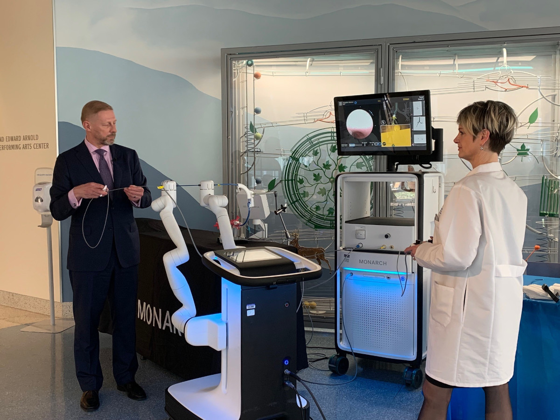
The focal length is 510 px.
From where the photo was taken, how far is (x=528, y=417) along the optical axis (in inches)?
88.4

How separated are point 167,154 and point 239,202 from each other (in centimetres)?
162

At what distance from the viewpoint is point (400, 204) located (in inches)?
162

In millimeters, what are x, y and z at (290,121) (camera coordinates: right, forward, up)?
(90, 4332, 760)

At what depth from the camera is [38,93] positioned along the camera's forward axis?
15.0 ft

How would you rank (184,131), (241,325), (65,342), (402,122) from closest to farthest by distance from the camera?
1. (241,325)
2. (402,122)
3. (65,342)
4. (184,131)

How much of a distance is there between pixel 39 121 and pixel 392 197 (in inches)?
126

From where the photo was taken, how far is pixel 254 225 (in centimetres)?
413

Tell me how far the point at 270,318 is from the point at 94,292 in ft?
3.80

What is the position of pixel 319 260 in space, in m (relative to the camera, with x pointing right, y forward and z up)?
(0.34, 4.26, -0.43)

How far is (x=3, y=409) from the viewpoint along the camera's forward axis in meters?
2.79

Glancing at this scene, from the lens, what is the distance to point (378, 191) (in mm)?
4086

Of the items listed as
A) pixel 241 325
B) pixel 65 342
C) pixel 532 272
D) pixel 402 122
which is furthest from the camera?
pixel 65 342

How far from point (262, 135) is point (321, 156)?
0.55 meters

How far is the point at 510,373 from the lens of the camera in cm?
191

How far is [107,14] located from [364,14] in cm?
235

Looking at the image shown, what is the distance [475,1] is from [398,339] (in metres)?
3.07

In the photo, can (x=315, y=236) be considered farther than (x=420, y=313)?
Yes

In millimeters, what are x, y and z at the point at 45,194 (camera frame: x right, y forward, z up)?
(-1849, 3996, 123)

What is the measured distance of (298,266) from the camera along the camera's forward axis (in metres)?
2.12

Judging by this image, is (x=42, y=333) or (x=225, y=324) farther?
(x=42, y=333)

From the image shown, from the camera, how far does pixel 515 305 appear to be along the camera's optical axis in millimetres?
1882

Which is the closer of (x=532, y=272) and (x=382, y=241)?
(x=532, y=272)
